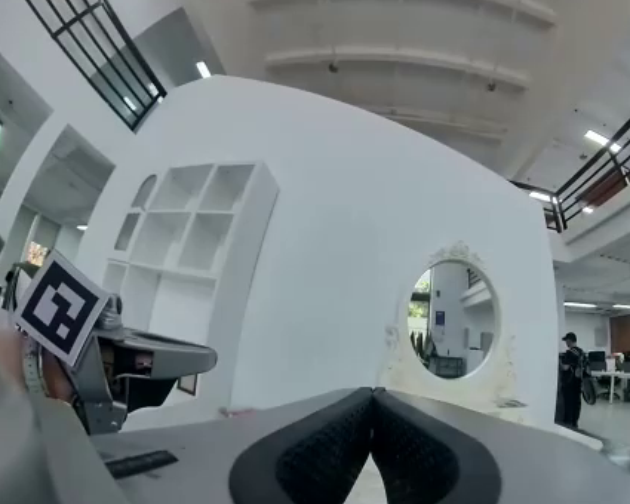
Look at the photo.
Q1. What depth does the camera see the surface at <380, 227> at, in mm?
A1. 1137mm

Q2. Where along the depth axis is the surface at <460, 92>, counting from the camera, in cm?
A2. 357.6cm

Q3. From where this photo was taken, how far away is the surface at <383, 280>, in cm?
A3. 102.5cm

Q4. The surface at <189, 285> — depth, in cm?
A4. 118.8cm

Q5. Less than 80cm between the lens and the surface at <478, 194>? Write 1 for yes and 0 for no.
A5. 0

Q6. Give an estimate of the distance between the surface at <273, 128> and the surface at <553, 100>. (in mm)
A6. 5003mm

